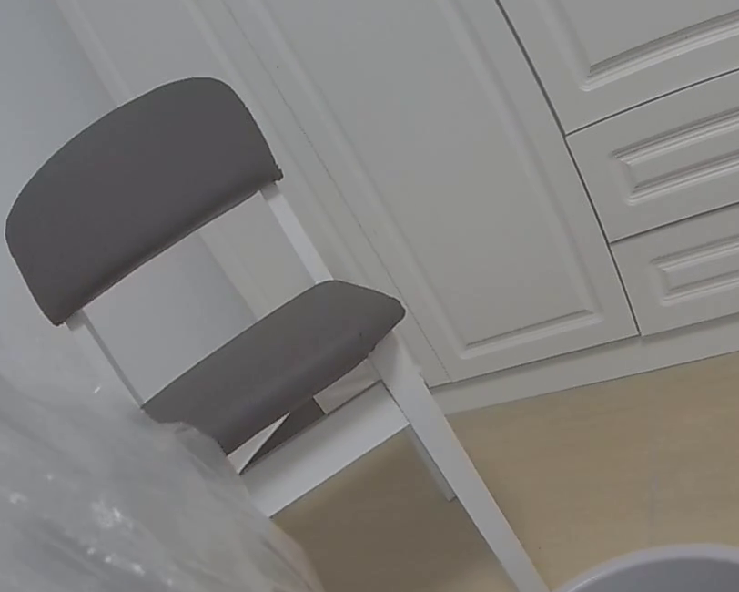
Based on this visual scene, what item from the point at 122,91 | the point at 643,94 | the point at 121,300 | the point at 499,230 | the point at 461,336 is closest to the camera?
the point at 643,94

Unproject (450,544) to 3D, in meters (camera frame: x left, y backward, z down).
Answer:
(-0.123, -0.659, 0.383)

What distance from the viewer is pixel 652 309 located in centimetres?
71.4

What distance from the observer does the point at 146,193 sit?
0.62 meters

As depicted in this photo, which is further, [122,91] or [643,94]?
[122,91]

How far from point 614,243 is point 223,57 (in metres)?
0.78

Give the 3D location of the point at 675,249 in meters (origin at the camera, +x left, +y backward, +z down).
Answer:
(-0.471, -0.655, -0.093)

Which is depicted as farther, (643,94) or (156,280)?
(156,280)

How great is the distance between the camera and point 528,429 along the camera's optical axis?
824 millimetres

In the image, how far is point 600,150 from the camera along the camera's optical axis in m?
0.65

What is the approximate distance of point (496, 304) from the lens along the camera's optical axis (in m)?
0.85

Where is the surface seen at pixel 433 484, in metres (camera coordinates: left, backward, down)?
(-0.118, -0.834, 0.351)

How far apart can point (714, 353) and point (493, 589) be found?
0.56m

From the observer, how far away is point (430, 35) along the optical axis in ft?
2.30

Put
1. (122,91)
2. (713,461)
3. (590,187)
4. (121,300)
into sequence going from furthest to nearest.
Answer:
(121,300) → (122,91) → (590,187) → (713,461)

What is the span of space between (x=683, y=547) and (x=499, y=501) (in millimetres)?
507

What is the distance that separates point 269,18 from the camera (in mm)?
799

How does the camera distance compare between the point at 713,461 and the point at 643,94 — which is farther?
the point at 643,94

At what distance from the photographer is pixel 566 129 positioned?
2.186 feet

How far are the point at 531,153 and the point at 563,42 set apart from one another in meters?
0.17

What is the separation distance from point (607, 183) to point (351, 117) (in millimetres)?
433

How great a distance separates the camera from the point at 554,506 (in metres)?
0.61

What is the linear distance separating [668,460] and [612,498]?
0.10 meters
